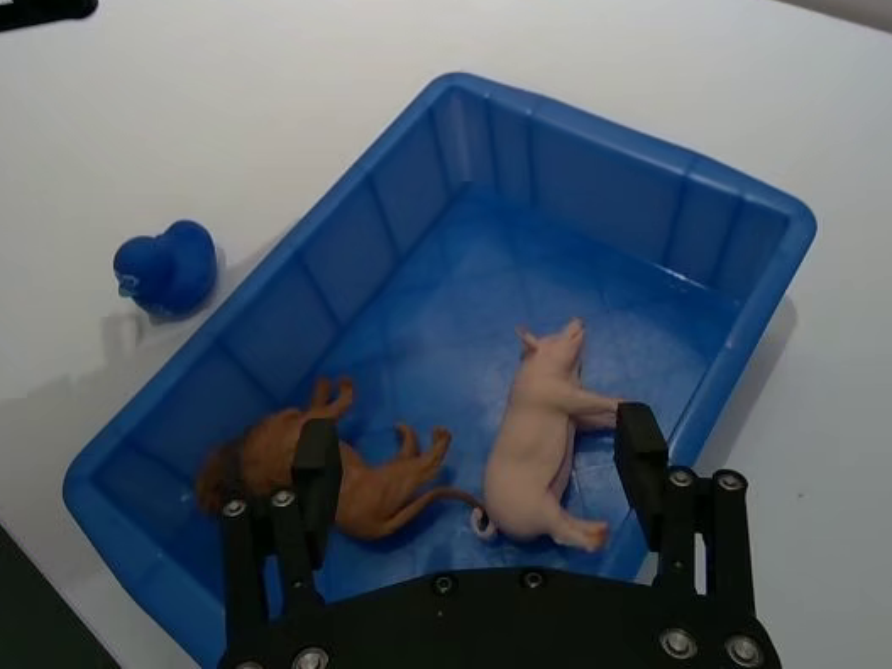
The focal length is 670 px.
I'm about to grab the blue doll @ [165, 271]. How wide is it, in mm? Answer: Roughly 47 mm.
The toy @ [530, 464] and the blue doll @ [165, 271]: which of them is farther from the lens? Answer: The blue doll is the more distant one.
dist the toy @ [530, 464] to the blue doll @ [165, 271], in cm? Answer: About 20.2 cm, straight-line.
